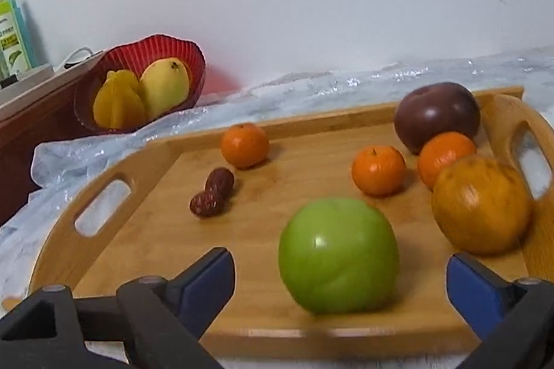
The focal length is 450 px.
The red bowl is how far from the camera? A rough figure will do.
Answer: approximately 716 mm
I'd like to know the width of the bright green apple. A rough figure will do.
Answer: approximately 57 mm
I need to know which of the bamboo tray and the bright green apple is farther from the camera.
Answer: the bamboo tray
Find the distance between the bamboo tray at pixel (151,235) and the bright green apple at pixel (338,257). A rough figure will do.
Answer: approximately 196 mm
